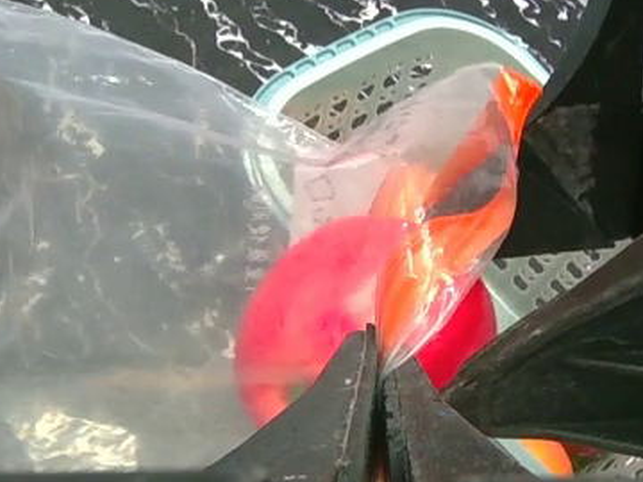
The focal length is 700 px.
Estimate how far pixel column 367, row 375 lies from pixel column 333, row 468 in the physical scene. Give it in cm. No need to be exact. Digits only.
4
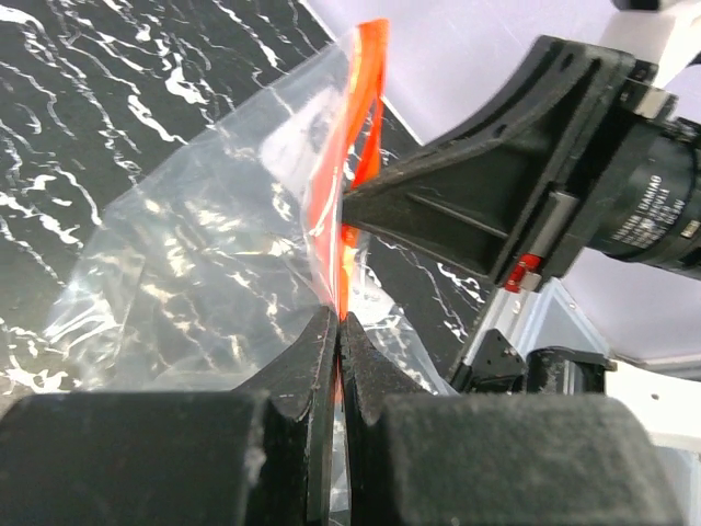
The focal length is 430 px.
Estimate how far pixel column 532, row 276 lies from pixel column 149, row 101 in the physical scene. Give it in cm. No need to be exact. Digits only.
37
